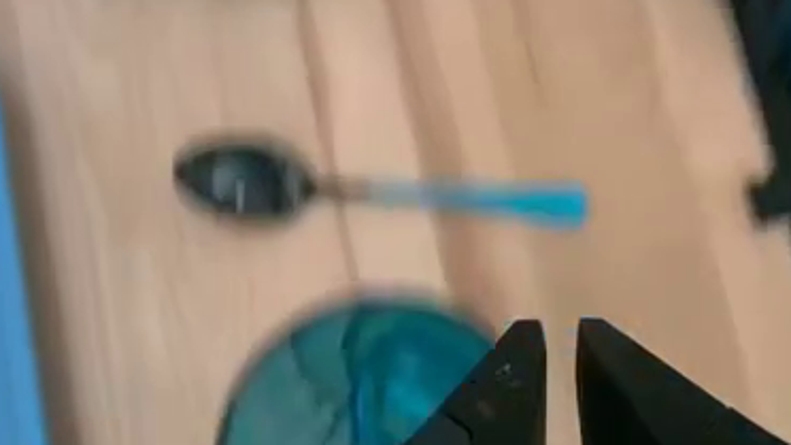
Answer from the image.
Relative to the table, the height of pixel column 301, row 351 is 0.00 metres.
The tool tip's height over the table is 0.24 metres.
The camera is 0.35 metres above the table.
